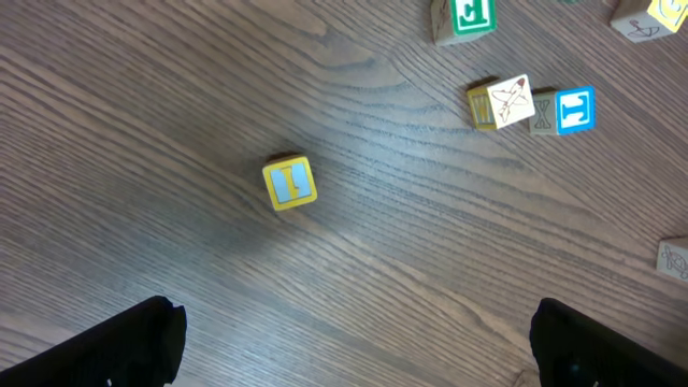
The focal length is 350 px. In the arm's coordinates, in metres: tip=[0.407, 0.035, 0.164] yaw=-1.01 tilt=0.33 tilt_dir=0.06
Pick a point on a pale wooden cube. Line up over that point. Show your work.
Pale wooden cube: pixel (672, 254)
Where the gripper would land: (307, 202)
Error right in the image ≈ 0.317 m
Error up in the image ≈ -0.050 m
Image right, in the arm's axes = (cos(yaw), sin(yaw)) = (cos(-1.01), sin(-1.01)) = (0.532, -0.847)
Image up, in the arm's axes = (-sin(yaw), cos(yaw)) = (0.847, 0.532)
Move = error right × image right + error up × image up = 0.317 × (0.532, -0.847) + (-0.050) × (0.847, 0.532) = (0.126, -0.295) m
New position = tip + move = (0.407, 0.035) + (0.126, -0.295) = (0.533, -0.260) m
Distance to move = √(0.126² + (-0.295)²) = 0.321 m
Lined up before moving (within 0.02 m)? 0.321 ≥ 0.02, so no
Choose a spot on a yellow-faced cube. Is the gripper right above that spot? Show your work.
Yellow-faced cube: pixel (287, 175)
Where the gripper would land: (307, 202)
Error right in the image ≈ -0.014 m
Error up in the image ≈ 0.023 m
Image right, in the arm's axes = (cos(yaw), sin(yaw)) = (cos(-1.01), sin(-1.01)) = (0.532, -0.847)
Image up, in the arm's axes = (-sin(yaw), cos(yaw)) = (0.847, 0.532)
Move = error right × image right + error up × image up = -0.014 × (0.532, -0.847) + 0.023 × (0.847, 0.532) = (0.012, 0.024) m
New position = tip + move = (0.407, 0.035) + (0.012, 0.024) = (0.419, 0.059) m
Distance to move = √(0.012² + 0.024²) = 0.027 m
Lined up (within 0.02 m)? 0.027 ≥ 0.02, so no
